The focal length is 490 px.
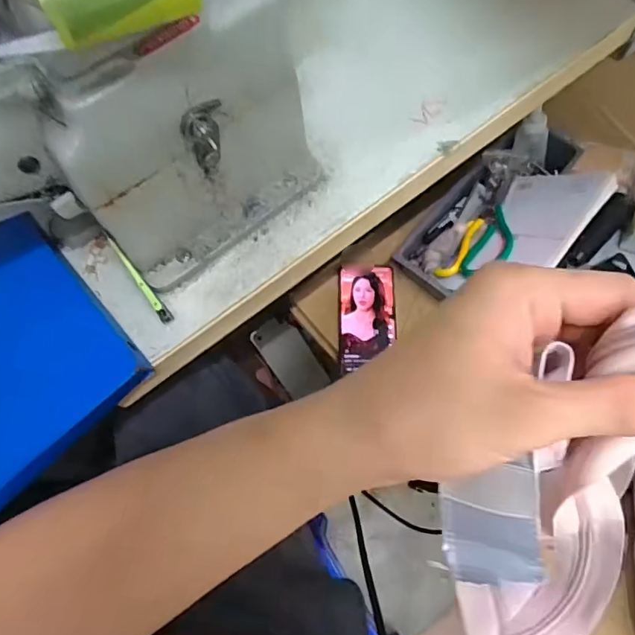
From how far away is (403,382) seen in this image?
0.18 metres

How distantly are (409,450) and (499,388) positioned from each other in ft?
0.13

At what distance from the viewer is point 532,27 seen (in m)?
0.51

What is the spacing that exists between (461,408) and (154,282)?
0.33m

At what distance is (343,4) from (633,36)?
314 millimetres

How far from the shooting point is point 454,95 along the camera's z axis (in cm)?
48.3

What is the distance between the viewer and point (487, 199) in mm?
685

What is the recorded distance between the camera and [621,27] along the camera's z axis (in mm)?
505

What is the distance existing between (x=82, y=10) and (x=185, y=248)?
0.21 metres

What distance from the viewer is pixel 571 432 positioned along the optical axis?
162mm

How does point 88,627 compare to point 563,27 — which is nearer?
point 88,627

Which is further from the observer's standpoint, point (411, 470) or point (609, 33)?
point (609, 33)

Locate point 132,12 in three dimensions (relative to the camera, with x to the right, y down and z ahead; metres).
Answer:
(-0.090, -0.149, 0.247)

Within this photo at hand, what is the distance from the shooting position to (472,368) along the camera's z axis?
167 mm

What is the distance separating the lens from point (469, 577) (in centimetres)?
22.9

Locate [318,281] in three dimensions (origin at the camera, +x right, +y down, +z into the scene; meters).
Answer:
(0.002, -0.050, 0.683)

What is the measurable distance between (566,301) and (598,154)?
2.278 ft

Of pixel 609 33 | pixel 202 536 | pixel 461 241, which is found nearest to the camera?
pixel 202 536

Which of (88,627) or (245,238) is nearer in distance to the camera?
(88,627)

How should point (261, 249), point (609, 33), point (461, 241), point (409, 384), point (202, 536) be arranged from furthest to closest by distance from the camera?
1. point (461, 241)
2. point (609, 33)
3. point (261, 249)
4. point (202, 536)
5. point (409, 384)

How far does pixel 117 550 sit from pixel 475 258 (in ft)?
1.75

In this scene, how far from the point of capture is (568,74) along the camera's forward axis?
0.50 meters

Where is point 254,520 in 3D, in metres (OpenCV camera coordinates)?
(-0.028, 0.089, 0.214)
